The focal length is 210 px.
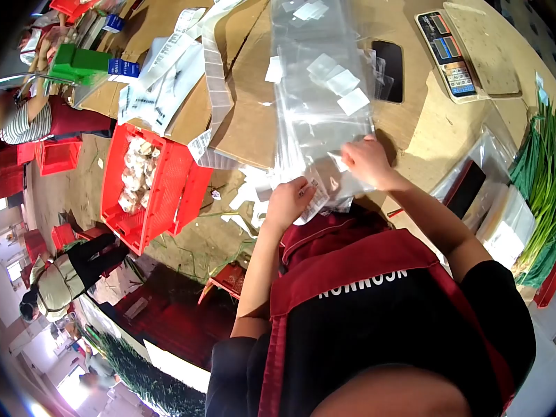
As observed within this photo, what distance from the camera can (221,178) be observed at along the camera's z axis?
1.485 m

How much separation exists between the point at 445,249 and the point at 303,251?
0.971 ft

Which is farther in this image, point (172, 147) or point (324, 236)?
point (172, 147)

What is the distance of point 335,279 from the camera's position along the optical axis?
228 millimetres

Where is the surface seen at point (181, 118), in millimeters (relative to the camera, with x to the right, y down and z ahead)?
(-270, -246, 510)

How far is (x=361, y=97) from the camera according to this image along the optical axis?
0.382 meters

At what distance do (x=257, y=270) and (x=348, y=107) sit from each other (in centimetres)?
37.4

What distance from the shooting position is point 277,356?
184 mm

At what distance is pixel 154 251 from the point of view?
1.809m

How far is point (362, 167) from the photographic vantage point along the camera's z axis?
38.8 centimetres

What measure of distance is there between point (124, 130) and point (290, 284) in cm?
113.8

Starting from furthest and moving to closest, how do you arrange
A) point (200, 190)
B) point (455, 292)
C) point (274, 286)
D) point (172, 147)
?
point (200, 190), point (172, 147), point (274, 286), point (455, 292)

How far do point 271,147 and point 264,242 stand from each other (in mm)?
236

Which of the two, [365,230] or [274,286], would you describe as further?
[365,230]

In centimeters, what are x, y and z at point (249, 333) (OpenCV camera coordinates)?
(-5.0, 20.4, 30.7)

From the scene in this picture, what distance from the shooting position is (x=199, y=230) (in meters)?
1.638

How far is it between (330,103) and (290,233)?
1.046 ft

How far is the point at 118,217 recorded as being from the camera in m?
1.067

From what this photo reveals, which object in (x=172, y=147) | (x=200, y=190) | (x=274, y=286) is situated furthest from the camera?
(x=200, y=190)

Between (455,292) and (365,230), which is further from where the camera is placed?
(365,230)

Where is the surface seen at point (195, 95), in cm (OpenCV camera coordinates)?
(-22.7, -30.1, 48.7)

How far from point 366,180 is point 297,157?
6.70 inches

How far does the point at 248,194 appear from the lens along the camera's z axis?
55.95 inches
